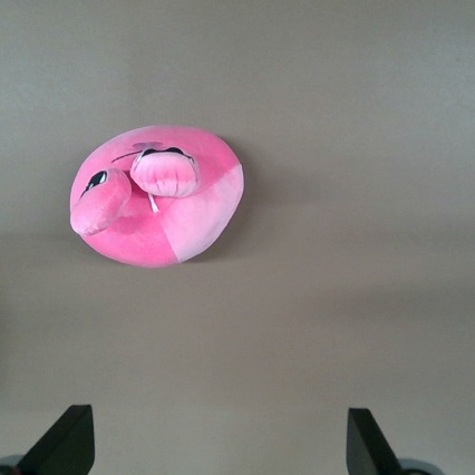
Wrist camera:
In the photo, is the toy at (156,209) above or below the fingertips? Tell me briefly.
The toy at (156,209) appears above the fingertips in the photo.
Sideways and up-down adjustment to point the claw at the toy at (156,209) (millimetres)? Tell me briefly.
The move is 73 mm left and 79 mm up.
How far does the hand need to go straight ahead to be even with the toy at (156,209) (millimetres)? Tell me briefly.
228 mm or so.
